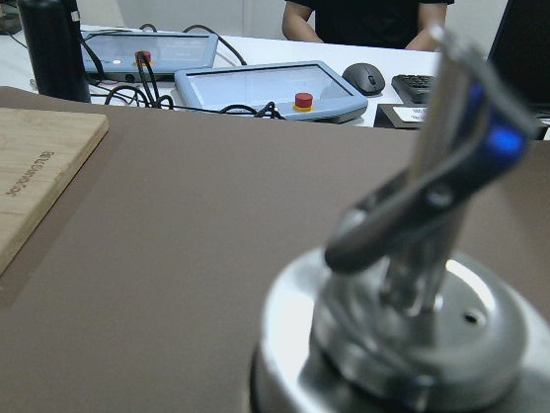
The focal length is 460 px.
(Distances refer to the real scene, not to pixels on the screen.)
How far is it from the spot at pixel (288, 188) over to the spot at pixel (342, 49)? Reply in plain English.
~31.2 inches
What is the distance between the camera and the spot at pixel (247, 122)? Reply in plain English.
Close to 20.1 inches.
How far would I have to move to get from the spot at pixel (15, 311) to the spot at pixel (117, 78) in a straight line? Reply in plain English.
Around 25.8 inches, point to point.
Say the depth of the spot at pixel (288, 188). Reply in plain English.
Looks like 16.0 inches.
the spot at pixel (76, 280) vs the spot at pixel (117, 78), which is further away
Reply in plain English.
I think the spot at pixel (117, 78).
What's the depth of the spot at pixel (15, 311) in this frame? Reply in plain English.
The camera is 10.9 inches from the spot at pixel (15, 311).
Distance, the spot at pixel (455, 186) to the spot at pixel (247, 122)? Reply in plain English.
Straight line: 14.3 inches.
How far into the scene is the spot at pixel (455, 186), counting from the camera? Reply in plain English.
Around 6.8 inches.
